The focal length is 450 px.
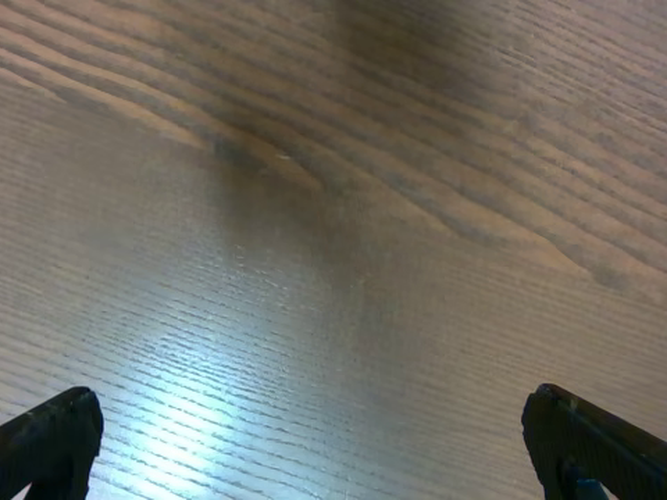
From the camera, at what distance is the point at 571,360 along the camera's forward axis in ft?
0.849

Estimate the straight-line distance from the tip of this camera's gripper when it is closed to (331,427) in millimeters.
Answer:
157

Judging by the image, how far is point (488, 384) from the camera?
0.252 metres

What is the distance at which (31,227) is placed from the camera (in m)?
0.217

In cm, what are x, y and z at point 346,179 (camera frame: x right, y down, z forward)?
(0.7, -3.7, 23.9)

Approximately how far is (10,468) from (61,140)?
0.197 meters

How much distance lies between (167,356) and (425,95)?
0.193 metres

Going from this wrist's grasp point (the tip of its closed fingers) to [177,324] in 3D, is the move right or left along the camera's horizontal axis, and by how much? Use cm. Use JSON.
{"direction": "left", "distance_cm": 7.5}

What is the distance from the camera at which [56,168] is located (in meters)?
0.218

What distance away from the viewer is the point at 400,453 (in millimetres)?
246

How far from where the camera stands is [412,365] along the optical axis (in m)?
0.246

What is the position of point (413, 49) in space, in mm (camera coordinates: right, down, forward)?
(42, -107, 243)

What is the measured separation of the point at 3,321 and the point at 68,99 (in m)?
0.115

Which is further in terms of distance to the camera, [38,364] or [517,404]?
[517,404]

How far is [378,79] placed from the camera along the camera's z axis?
24.0 cm

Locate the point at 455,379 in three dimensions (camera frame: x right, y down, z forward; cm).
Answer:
(6.6, 7.1, 24.9)

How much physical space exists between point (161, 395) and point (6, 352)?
0.261 ft

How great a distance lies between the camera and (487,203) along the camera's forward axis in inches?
9.84

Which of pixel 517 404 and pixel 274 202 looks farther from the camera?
pixel 517 404

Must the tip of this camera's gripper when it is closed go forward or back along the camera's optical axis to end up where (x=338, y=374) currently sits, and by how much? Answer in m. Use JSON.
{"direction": "forward", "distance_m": 0.145}

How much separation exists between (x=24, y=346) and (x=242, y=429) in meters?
0.117

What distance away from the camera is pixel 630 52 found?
260mm

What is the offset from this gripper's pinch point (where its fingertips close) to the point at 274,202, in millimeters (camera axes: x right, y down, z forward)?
(-26, -59, 139)

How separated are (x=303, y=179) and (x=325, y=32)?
0.257 feet
